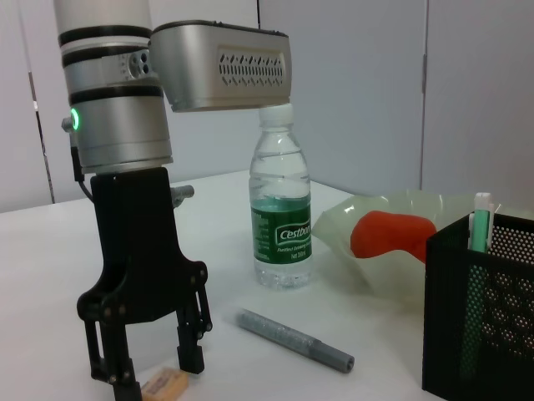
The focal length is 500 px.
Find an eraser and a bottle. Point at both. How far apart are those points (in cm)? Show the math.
Eraser: at (165, 383), depth: about 34.7 cm
Bottle: at (281, 205), depth: about 46.8 cm
Difference in the image plane: about 14.5 cm
Depth difference = 46.8 - 34.7 = 12.1 cm
Total distance = sqrt(difference in the image plane^2 + depth difference^2) = sqrt(14.5^2 + 12.1^2) = 18.9 cm
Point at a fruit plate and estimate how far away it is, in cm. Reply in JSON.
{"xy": [385, 273], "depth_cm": 43.8}
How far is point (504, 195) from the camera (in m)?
0.580
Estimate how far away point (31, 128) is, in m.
0.827
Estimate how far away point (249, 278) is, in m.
0.526
